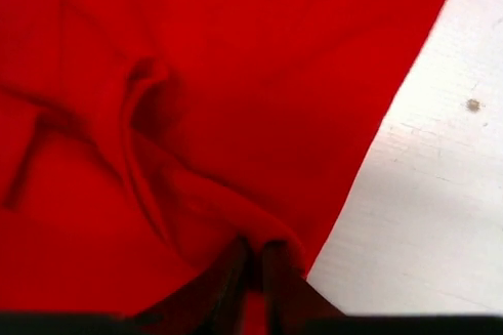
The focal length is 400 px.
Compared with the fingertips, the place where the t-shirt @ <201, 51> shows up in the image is higher.
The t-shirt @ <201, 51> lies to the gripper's left.
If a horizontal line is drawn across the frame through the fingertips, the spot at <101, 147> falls above it.
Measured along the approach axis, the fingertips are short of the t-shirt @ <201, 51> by 9 centimeters.
